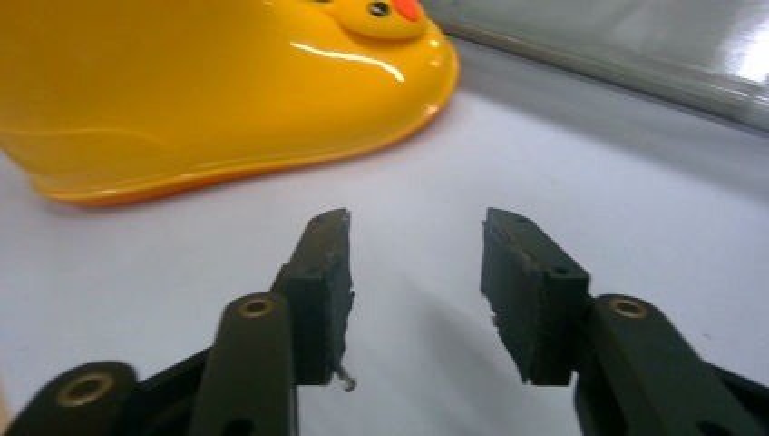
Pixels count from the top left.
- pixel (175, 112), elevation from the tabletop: 38mm
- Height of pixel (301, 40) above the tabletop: 48mm
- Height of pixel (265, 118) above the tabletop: 27mm
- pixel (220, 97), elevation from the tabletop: 38mm
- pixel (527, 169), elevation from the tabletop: 0mm
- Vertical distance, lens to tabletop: 128mm
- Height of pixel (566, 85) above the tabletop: 0mm
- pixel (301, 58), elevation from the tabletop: 43mm
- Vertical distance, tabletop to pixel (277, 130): 22mm
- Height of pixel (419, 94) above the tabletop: 20mm
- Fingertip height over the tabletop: 35mm
